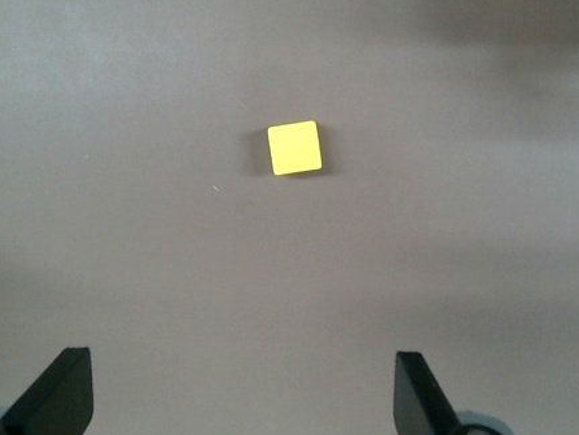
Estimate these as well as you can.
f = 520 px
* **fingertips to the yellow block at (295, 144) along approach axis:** 0.37 m
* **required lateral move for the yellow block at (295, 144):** right
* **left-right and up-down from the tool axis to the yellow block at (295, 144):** right: 0.03 m; up: 0.05 m
